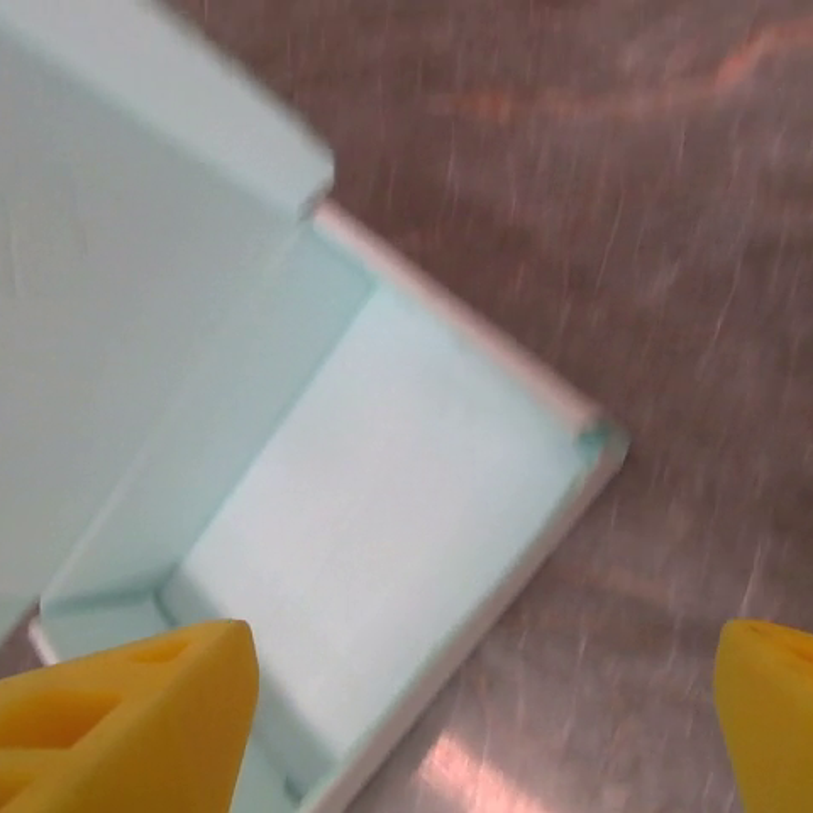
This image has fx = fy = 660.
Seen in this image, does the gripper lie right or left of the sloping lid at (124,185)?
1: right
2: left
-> 1
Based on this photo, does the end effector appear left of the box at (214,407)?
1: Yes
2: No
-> 2
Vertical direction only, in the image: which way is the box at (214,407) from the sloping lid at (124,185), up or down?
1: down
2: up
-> 1
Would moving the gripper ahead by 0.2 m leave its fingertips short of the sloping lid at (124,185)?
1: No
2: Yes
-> 1
